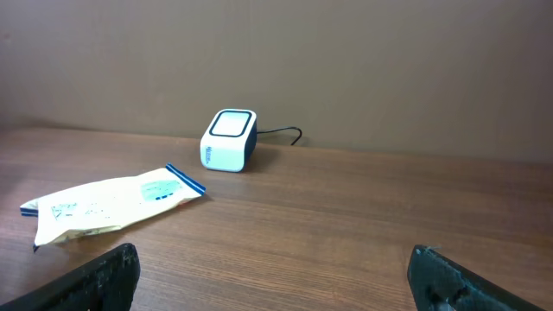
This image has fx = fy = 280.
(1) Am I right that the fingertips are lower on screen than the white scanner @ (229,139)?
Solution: Yes.
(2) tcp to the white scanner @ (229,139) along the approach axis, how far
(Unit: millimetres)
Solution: 411 mm from the fingertips.
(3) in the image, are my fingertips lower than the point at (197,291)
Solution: No.
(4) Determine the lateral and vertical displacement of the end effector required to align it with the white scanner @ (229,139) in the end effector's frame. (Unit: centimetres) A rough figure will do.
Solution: Shift 9 cm to the left and 12 cm down.
